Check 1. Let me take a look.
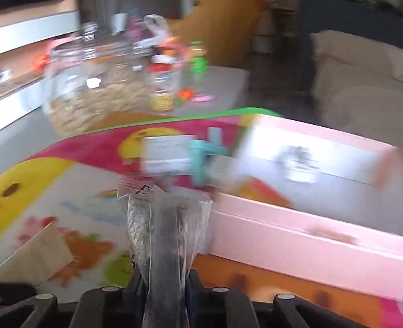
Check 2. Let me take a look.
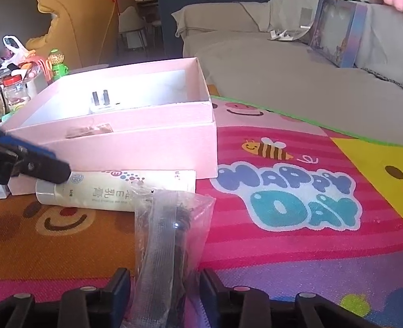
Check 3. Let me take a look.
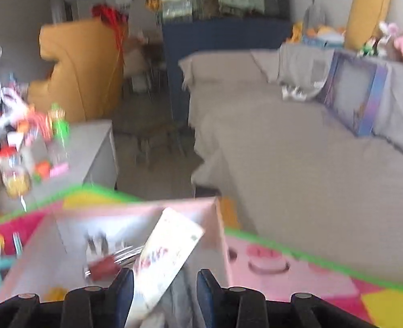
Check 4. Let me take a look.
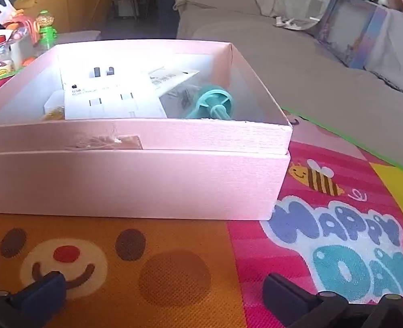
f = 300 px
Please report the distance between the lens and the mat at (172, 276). 152 millimetres.
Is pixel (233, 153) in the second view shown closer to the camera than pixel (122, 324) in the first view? No.
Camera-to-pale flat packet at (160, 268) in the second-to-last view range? 265 millimetres.
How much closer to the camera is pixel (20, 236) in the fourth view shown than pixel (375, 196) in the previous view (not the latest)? 397 millimetres.
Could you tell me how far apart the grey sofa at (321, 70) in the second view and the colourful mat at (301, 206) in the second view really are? 829 millimetres.
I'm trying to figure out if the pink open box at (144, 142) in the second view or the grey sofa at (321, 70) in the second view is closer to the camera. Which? The pink open box.
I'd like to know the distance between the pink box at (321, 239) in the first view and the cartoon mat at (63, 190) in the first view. 293 millimetres.
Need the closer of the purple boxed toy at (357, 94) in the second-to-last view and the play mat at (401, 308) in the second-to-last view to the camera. The play mat.
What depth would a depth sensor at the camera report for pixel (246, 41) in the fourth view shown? 997 millimetres.
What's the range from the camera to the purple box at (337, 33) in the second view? 1073 millimetres.
